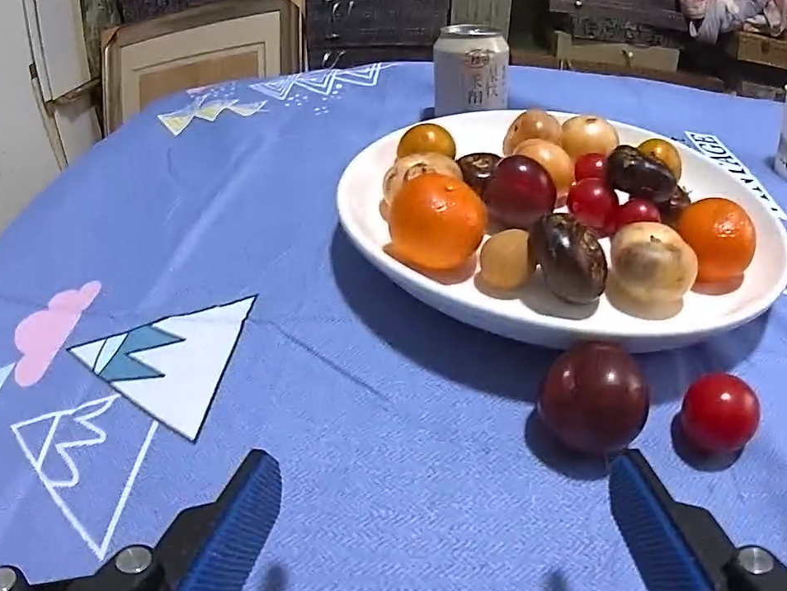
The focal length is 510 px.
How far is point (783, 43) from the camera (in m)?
0.973
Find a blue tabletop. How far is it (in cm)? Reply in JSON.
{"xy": [411, 485], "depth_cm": 17.3}
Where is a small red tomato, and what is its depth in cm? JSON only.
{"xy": [720, 413], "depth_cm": 16.6}
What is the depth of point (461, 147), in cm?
34.7
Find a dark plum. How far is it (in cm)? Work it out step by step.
Location: (594, 396)
Edge pixels: (566, 448), (623, 351)
Size in the image = √((623 − 566)² + (448 − 351)²) = 113 px
Physical size ≈ 3.9 cm
Depth = focal length × physical size / size in the image = 510 × 3.9 / 113 = 17.6 cm
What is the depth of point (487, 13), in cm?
117.9
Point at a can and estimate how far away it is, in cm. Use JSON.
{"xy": [470, 68], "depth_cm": 38.1}
